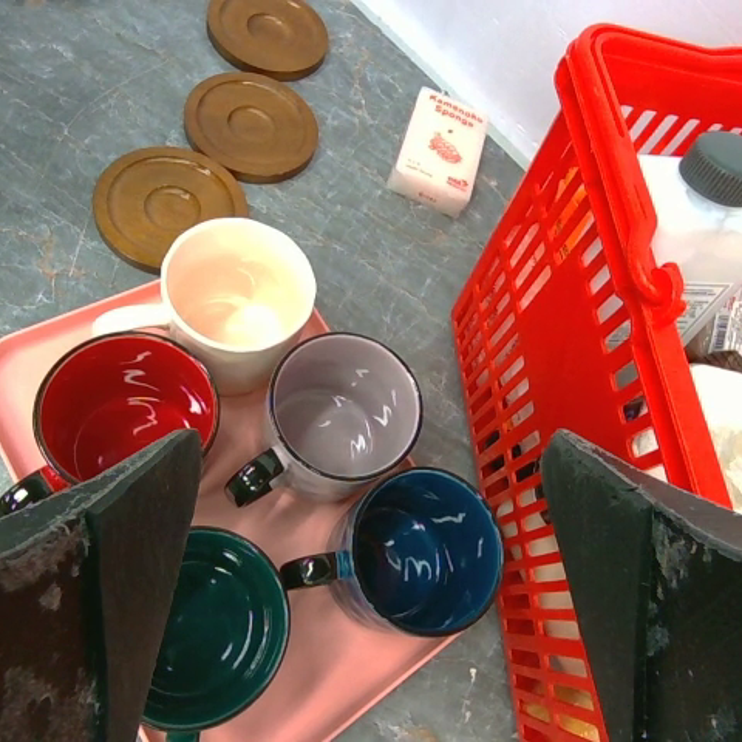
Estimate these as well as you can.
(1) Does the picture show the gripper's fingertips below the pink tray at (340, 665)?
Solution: no
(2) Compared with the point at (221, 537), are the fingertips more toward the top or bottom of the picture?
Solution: top
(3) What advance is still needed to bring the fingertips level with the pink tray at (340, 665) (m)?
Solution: 0.014
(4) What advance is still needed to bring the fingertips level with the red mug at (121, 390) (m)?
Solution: 0.137
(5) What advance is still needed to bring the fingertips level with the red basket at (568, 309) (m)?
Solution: 0.139
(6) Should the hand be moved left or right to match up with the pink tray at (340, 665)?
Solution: left
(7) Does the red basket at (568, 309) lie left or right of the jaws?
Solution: right
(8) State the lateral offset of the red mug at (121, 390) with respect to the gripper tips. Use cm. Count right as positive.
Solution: -14.6
